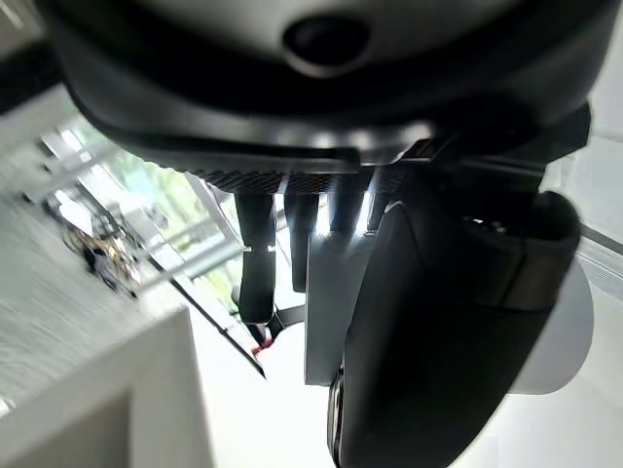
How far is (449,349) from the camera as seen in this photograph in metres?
0.061

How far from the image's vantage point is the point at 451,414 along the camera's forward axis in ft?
0.226

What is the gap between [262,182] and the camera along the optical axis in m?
0.084

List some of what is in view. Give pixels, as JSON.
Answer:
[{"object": "pale cup", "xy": [562, 347]}]

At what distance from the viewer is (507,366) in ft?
0.201

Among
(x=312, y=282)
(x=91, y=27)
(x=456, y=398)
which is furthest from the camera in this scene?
(x=312, y=282)

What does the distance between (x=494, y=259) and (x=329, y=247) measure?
0.224ft

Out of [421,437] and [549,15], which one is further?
[421,437]

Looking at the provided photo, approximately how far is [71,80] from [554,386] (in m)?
0.207

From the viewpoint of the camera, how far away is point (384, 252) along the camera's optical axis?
0.225 feet

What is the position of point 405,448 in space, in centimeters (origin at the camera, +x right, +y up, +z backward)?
(2.0, -5.2, -7.6)

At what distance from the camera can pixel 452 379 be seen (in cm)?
6.4

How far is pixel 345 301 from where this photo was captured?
0.114 m

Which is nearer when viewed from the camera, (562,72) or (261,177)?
(562,72)

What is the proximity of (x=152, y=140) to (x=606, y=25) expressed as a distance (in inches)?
3.13

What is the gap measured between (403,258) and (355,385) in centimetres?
4.0

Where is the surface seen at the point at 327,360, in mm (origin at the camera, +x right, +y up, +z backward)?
(1, -46, -119)

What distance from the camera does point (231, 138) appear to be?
2.17 inches
